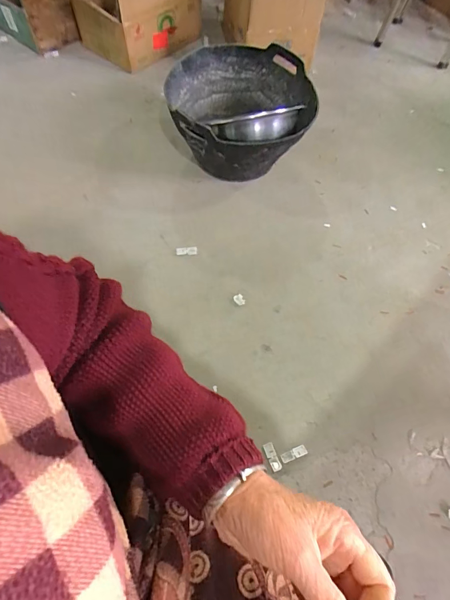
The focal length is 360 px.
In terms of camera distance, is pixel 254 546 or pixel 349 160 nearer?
pixel 254 546

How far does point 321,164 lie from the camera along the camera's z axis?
1194mm

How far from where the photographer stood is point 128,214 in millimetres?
1074

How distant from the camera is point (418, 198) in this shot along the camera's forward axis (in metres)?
1.138

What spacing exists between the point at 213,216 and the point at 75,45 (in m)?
1.023

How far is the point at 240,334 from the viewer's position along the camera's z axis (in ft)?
2.923

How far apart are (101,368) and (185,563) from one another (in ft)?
0.517

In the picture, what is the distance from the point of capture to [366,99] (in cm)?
136.8

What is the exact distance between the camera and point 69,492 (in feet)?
0.426

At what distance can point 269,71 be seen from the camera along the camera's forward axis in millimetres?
1135

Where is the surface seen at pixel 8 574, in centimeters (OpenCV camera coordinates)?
(-6.5, 8.3, 10.9)

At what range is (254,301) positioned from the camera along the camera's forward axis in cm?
93.7

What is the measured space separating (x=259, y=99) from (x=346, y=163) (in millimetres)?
364

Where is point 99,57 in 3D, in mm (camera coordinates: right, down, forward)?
(-497, -962, 1436)

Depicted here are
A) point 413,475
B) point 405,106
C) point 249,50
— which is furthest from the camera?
point 405,106

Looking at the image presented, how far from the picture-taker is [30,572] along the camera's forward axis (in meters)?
0.113

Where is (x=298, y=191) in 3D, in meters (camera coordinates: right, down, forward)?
(0.229, -0.340, 1.132)

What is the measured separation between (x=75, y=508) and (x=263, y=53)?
1262mm

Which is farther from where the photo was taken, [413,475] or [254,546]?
[413,475]

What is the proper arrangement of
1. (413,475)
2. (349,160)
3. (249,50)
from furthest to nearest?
(349,160), (249,50), (413,475)

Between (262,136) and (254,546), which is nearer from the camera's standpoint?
(254,546)

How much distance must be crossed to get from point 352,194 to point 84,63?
1.138 m

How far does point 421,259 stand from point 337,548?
3.165ft
